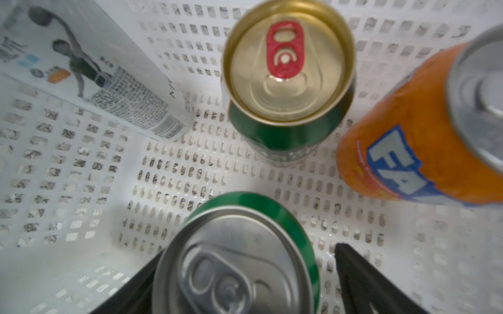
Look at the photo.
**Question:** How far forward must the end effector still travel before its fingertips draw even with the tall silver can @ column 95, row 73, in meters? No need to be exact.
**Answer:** Estimated 0.04 meters.

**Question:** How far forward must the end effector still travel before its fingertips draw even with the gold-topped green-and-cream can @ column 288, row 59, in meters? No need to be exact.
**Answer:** Estimated 0.01 meters.

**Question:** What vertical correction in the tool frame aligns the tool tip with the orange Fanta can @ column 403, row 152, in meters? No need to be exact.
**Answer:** Go 0.05 meters up.

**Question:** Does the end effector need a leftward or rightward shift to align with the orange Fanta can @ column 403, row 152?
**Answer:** Confirmed: right.

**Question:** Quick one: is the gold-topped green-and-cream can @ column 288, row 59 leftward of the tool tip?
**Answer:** No

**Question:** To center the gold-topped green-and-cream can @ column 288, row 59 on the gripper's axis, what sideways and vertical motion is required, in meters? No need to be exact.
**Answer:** You'd move 0.01 meters right and 0.09 meters up.

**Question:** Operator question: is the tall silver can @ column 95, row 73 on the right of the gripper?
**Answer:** No

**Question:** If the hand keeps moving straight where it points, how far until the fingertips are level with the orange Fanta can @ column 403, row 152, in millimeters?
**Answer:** The orange Fanta can @ column 403, row 152 is 10 millimeters ahead.

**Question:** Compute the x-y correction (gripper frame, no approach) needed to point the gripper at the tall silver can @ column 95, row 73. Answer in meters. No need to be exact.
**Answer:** You'd move 0.08 meters left and 0.08 meters up.

